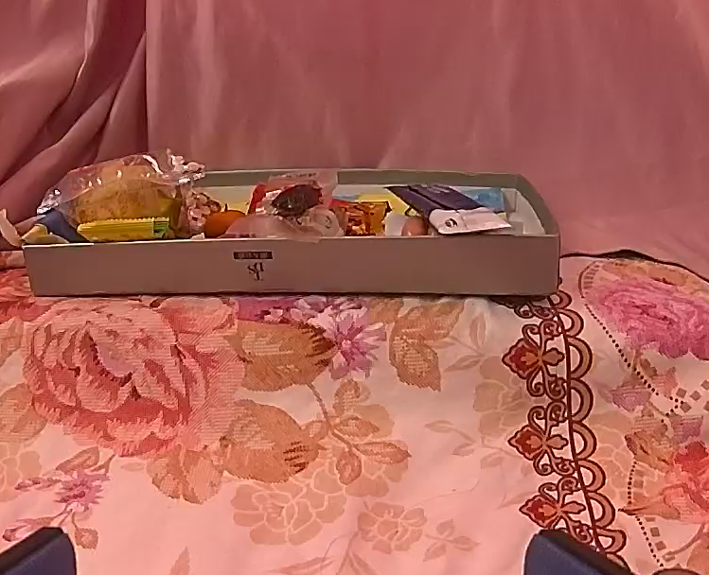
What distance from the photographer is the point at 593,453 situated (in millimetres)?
365

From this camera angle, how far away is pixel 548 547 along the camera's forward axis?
0.376 feet

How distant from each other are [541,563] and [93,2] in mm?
623

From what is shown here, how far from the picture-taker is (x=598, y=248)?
576mm

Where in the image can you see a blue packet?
(437,199)

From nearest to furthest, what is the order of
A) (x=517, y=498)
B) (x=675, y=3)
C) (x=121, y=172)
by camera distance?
(x=517, y=498) → (x=121, y=172) → (x=675, y=3)

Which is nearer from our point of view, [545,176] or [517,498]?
[517,498]

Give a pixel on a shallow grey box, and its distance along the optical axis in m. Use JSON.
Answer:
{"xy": [295, 274], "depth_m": 0.412}

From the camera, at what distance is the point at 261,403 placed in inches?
15.60

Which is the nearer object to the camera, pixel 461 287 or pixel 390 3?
pixel 461 287

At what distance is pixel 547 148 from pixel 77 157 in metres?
0.425

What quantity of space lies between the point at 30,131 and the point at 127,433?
1.021 feet

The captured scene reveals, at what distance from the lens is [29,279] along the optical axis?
17.19 inches

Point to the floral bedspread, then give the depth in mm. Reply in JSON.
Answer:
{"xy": [295, 447], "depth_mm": 376}

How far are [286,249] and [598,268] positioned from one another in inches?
8.11

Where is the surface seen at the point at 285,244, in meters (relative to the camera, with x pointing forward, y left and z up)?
(0.405, 0.040, 0.025)

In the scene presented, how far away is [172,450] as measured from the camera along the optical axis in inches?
14.98

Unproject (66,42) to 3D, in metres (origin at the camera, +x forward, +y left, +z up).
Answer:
(0.600, 0.267, 0.240)

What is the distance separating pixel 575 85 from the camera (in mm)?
616

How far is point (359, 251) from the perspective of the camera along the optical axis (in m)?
0.403
